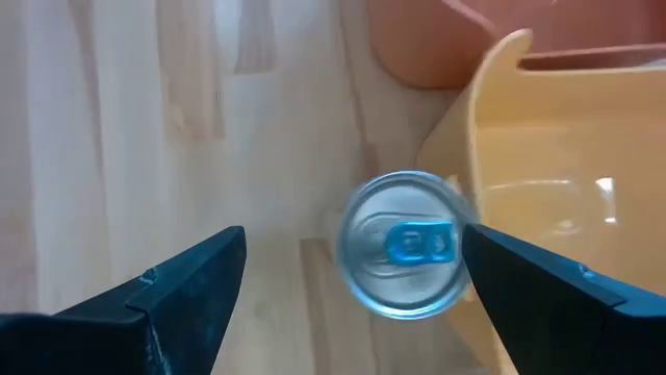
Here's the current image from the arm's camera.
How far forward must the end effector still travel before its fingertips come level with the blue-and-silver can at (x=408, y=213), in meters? 0.012 m
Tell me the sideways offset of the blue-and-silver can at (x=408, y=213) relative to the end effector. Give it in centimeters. 1.7 cm right
